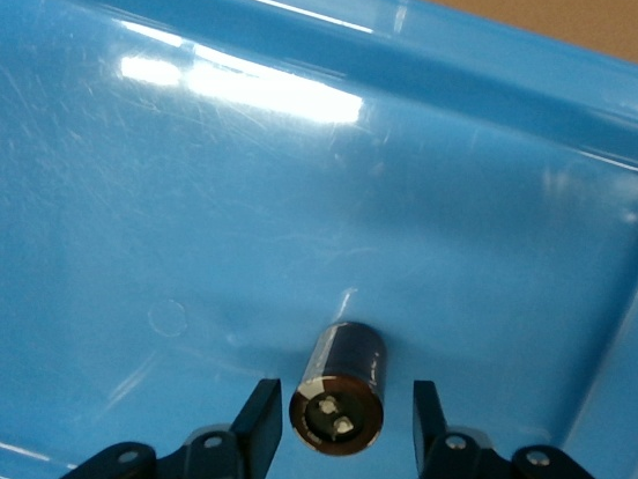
**Question:** Looking at this picture, how long is the capacitor near (335, 391)? Roughly is fine.
**Answer:** about 5cm

**Question:** How wide does the capacitor near (335, 391) measure? Roughly is fine.
**Answer:** about 3cm

**Question:** From the camera, how far is the blue tray near (520, 118)? Roughly is fine.
**Answer:** about 15cm

